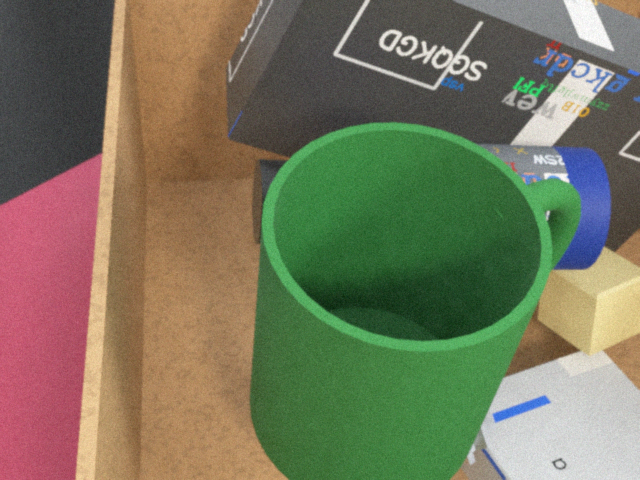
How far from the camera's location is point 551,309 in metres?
0.416

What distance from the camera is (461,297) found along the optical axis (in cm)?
33.2

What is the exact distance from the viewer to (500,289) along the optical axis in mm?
306

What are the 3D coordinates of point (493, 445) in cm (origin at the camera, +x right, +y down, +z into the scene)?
(6.4, 7.6, 37.0)

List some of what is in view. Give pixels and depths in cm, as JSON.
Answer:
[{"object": "mug", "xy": [396, 273], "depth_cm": 34.5}]

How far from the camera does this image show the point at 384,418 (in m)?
0.272

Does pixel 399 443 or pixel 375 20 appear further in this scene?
pixel 375 20

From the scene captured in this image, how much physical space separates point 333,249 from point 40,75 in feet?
5.957

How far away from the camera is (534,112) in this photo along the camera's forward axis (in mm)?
379

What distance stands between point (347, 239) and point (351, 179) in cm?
3.0

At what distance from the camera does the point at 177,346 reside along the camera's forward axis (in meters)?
0.440

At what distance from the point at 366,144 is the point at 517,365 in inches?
7.17

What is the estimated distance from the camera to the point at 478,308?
1.067 feet

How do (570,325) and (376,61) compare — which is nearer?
(376,61)

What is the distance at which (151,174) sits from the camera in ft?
1.734

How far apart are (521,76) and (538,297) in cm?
13.2

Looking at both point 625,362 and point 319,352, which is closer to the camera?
point 319,352

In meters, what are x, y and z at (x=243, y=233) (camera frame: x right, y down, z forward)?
(-0.039, -0.003, 0.502)
